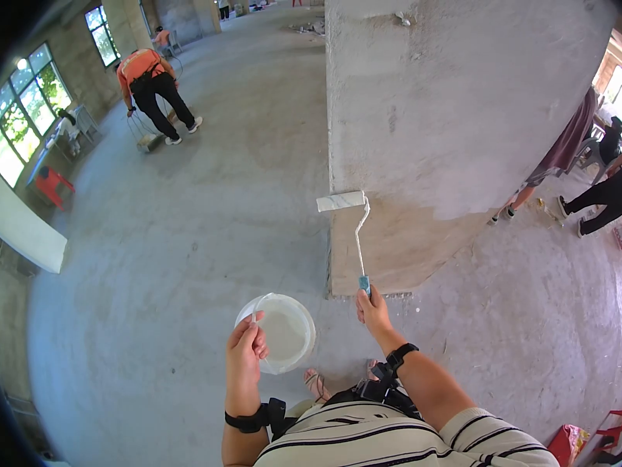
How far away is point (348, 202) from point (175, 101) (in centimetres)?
250.4

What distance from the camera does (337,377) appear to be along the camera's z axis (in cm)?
117.7

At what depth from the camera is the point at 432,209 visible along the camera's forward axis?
560 mm

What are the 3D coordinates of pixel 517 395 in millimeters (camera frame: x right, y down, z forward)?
(1430, 1159, 904)

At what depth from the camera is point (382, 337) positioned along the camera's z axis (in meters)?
0.445

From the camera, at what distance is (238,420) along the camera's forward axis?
0.944ft

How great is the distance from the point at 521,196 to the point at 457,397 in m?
1.991

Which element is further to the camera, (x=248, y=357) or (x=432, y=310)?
(x=432, y=310)

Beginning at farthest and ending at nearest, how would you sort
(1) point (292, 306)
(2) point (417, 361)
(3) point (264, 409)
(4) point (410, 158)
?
(1) point (292, 306), (4) point (410, 158), (2) point (417, 361), (3) point (264, 409)

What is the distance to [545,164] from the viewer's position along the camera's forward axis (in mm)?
878

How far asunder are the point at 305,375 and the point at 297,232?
0.939 meters

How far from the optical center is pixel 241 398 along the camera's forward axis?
0.997 ft

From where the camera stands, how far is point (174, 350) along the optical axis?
1333 mm

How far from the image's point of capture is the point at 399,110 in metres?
0.317

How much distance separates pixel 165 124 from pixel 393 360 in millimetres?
2912

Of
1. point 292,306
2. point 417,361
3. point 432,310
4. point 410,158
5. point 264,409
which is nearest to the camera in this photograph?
point 264,409

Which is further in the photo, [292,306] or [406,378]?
[292,306]

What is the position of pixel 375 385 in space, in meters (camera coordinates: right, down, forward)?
(0.123, 0.306, 0.399)

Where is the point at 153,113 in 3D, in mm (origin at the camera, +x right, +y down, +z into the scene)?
(-1740, -1291, 1942)

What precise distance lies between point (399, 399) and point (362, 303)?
256 mm

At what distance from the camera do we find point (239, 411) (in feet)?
0.966

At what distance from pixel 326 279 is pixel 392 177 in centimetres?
108.2

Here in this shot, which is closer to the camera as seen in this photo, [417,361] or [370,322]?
[417,361]
